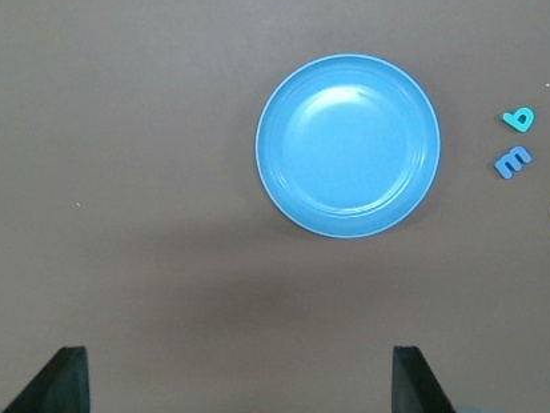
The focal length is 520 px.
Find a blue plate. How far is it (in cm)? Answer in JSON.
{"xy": [348, 127], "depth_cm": 56.6}
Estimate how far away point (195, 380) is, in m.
0.605
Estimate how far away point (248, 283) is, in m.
0.592
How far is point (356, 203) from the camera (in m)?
0.574
